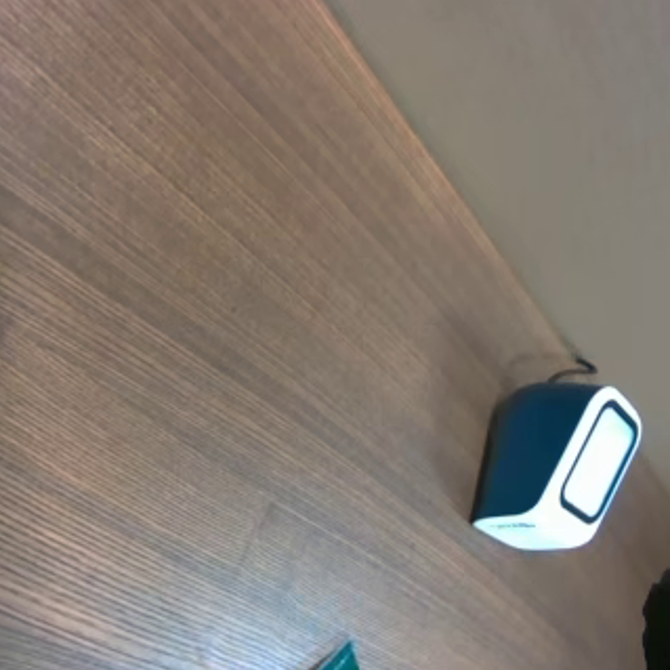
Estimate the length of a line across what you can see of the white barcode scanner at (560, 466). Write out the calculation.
Actual size ≈ 9.9 cm
Opposite edges: (487, 451), (620, 479)
Apparent size = √((620 - 487)² + (479 - 451)²) = 136 px
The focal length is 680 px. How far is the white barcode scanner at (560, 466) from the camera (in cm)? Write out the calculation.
Distance from the camera = focal length × actual size / apparent size = 680 × 9.9 / 136 = 49.5 cm
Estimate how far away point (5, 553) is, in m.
0.267
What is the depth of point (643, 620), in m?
0.085
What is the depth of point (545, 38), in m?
0.391
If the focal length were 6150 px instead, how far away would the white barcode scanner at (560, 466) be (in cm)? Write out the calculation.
Distance from the camera = focal length × actual size / apparent size = 6150 × 9.9 / 136 = 447.7 cm
